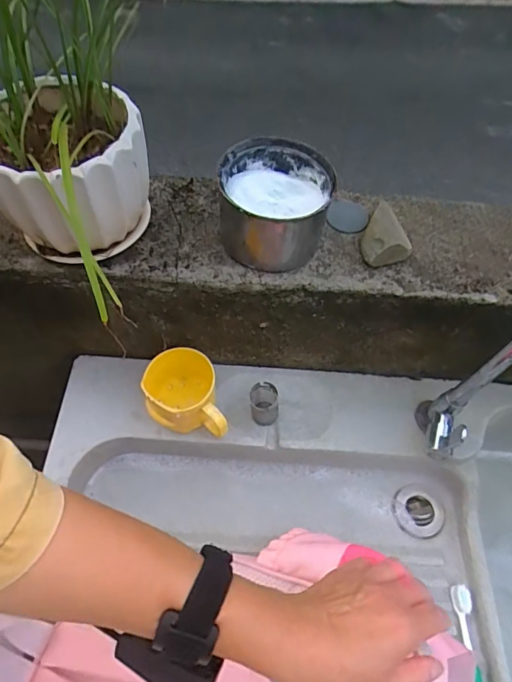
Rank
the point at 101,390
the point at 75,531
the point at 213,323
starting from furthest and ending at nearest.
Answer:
the point at 101,390, the point at 213,323, the point at 75,531

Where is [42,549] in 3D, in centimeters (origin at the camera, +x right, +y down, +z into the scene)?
(-11.7, 11.5, 25.2)

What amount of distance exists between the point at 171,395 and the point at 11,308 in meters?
0.19

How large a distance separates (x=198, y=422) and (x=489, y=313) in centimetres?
31.2

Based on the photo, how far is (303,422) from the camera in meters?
0.52

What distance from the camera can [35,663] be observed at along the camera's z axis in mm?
391

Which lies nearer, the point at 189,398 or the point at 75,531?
the point at 75,531

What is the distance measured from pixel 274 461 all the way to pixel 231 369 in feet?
0.40

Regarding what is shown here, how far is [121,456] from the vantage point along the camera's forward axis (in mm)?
526

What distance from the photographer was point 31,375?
0.56 meters

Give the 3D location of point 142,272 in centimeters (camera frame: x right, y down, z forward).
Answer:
(-10.4, -6.3, 42.4)

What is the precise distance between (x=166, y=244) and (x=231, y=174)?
9.0cm

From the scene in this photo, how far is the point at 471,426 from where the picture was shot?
0.53 metres

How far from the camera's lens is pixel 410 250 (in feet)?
1.48

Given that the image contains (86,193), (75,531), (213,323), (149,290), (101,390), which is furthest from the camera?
(101,390)

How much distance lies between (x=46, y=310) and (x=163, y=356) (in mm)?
130

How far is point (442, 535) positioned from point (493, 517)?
133 mm

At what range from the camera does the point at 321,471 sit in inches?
21.65

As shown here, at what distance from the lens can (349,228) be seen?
1.543ft

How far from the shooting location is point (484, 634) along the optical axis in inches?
18.13

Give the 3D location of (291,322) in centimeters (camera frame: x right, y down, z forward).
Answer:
(3.6, -1.9, 47.5)

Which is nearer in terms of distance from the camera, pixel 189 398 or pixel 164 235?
pixel 164 235

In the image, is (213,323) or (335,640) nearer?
(335,640)
